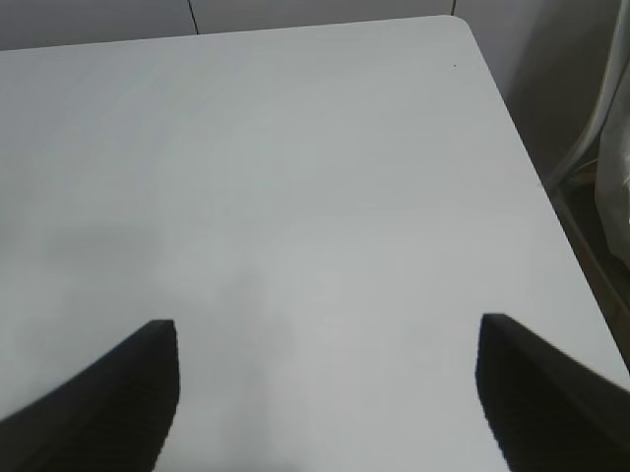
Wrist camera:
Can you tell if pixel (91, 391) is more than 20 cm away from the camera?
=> no
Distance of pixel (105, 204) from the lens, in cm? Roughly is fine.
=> 44 cm
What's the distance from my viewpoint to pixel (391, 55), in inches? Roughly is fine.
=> 22 in
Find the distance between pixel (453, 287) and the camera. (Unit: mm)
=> 390 mm
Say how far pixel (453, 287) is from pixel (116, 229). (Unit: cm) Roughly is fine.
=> 29 cm
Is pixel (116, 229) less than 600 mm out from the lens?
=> yes
